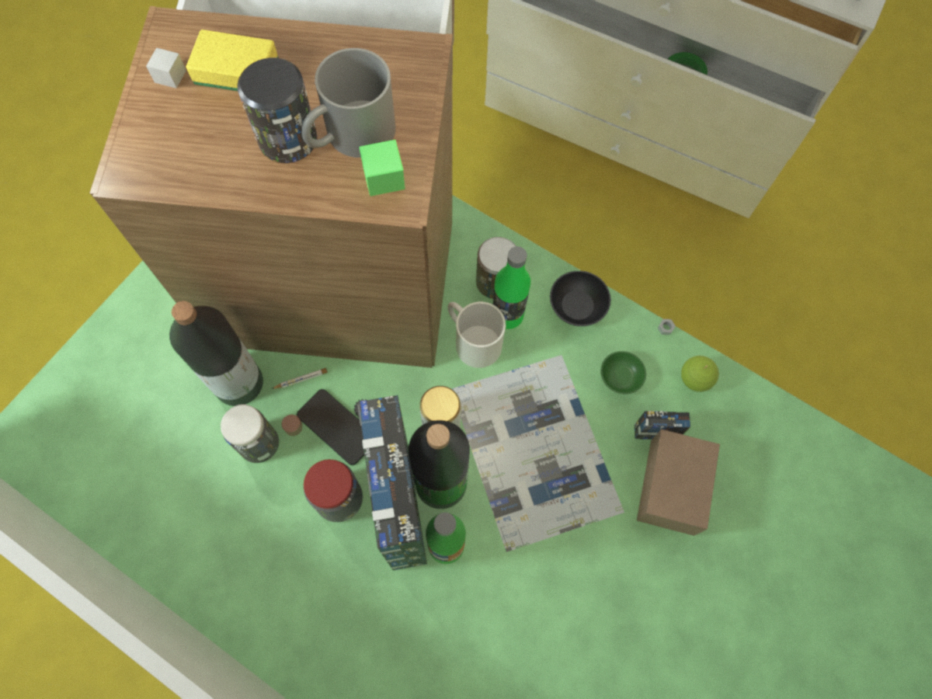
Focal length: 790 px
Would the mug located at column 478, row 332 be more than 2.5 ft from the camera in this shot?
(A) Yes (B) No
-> A
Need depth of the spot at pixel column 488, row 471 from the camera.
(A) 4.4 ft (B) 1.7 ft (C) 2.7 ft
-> A
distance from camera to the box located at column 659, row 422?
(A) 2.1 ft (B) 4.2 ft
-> B
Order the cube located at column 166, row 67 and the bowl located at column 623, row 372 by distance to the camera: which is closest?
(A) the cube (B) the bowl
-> A
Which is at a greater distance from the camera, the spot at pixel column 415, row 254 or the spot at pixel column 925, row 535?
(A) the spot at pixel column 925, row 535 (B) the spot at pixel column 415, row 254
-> A
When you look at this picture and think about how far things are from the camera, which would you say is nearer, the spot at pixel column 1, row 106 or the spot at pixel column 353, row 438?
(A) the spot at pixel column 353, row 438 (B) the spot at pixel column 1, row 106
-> A
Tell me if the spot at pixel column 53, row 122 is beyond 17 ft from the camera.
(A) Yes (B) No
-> B
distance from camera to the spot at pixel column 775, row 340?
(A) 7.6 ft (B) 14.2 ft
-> A
